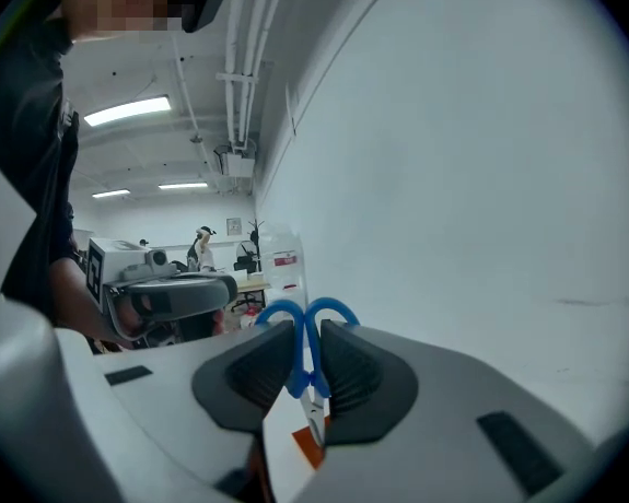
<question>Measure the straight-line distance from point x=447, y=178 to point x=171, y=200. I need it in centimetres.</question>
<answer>Estimated: 518.1 cm.</answer>
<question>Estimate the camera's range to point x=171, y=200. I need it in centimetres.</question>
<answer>It's 333.4 cm away.</answer>
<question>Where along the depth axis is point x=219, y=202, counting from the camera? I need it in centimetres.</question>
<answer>382.7 cm.</answer>
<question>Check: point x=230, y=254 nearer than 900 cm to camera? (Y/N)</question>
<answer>Y.</answer>
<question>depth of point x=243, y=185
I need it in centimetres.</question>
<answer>Its depth is about 370.0 cm.</answer>
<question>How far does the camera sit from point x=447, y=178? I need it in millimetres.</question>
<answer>The camera is 310 mm from point x=447, y=178.</answer>
